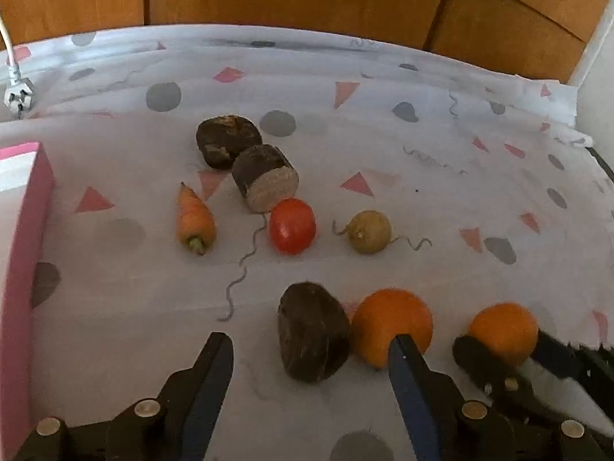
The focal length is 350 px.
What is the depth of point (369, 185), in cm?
25.2
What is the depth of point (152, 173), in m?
0.212
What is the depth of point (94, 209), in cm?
18.2
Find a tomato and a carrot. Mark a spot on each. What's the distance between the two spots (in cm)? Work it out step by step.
Tomato: at (291, 228), depth ≈ 18.4 cm
Carrot: at (196, 228), depth ≈ 17.3 cm
Gap in the image plane ≈ 4.8 cm
Depth gap = 18.4 - 17.3 = 1.1 cm
Distance = √(gap in the image plane² + depth gap²) = √(4.8² + 1.1²) = 4.9 cm
